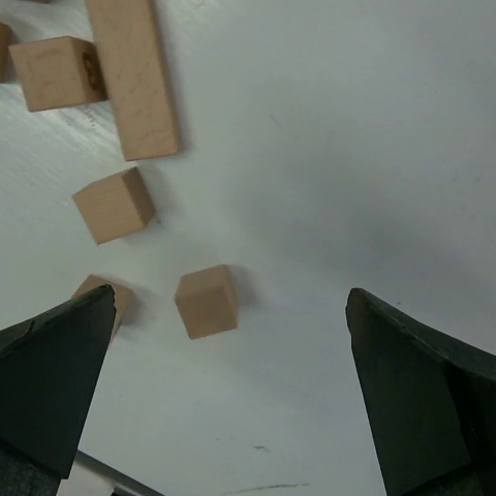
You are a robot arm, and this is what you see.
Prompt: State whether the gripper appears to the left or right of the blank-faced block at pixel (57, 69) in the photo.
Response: right

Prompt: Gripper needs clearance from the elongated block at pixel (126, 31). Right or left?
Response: right

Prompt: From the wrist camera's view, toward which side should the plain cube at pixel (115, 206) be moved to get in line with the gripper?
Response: right

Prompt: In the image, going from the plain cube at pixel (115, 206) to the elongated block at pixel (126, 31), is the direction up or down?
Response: up

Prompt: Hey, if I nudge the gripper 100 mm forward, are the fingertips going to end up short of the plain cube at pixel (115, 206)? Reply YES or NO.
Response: NO

